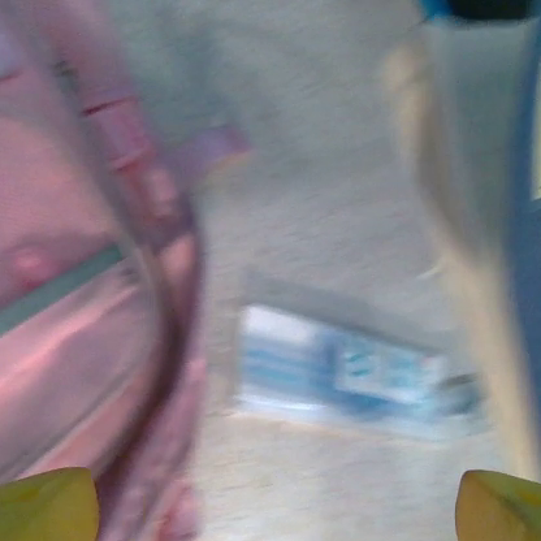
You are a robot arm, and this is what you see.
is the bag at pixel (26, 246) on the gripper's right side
no
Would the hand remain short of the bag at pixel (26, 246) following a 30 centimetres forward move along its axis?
no
